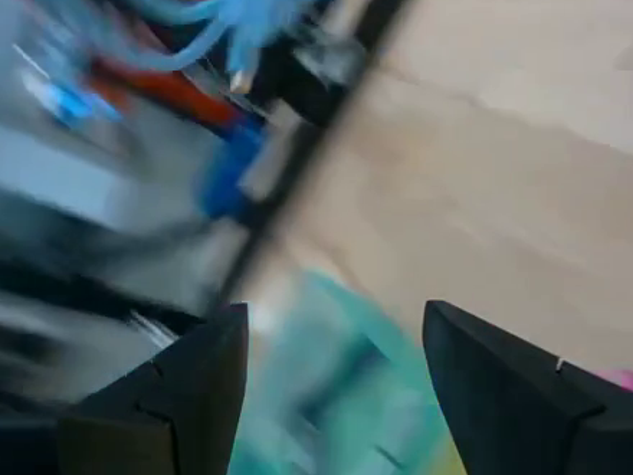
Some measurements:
Looking through the camera, the spot at <111, 397> is about 2.4 inches away.
Looking through the camera, the spot at <622, 163> is about 11.3 inches away.
From the lens, the spot at <522, 451> is about 2.7 inches away.
Of the spot at <384, 101> and the spot at <443, 238>, the more remote from the camera is the spot at <384, 101>.
The spot at <35, 284> has a depth from the camera of 21.5 inches.
The depth of the spot at <358, 277> is 17.9 inches.
